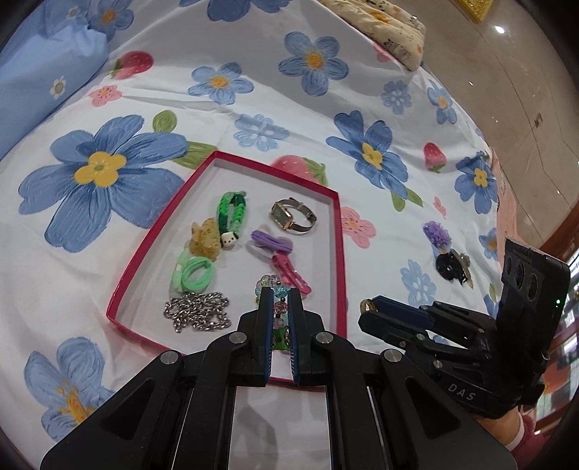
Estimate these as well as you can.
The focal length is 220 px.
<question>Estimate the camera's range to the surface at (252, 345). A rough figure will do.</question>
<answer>Around 3 inches</answer>
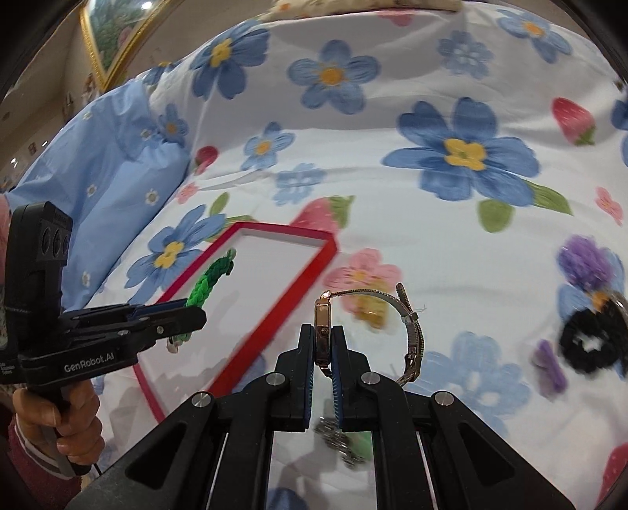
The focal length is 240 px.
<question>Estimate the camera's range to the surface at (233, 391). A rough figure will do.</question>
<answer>Around 8 inches</answer>
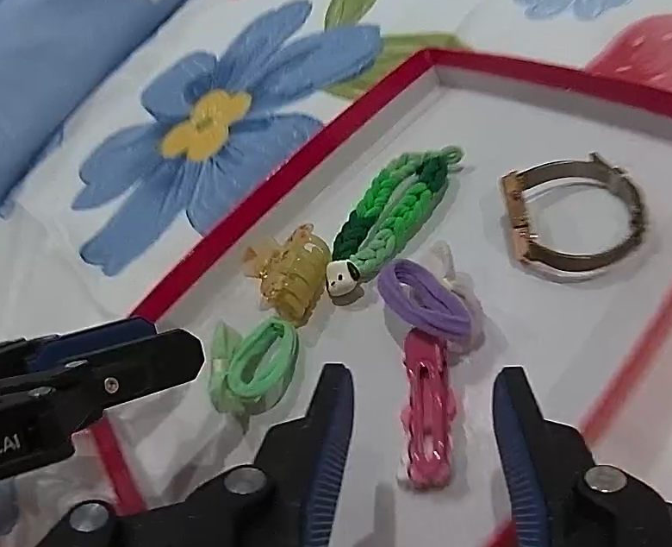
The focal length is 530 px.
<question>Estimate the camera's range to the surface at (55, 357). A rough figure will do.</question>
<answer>Around 8 inches</answer>
